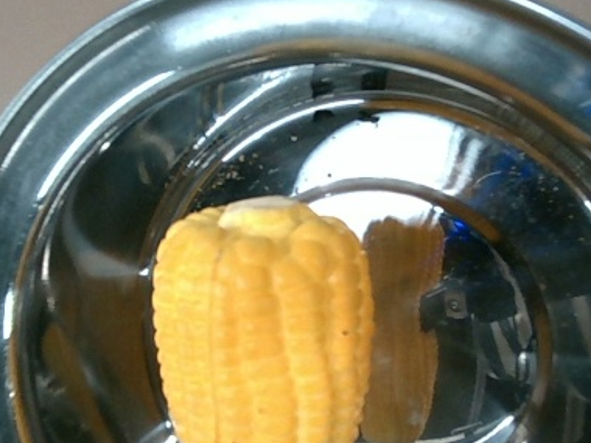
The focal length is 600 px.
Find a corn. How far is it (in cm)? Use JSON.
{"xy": [263, 286], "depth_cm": 11.5}
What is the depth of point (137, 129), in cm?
16.2
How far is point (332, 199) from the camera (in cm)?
20.1
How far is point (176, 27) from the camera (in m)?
0.144
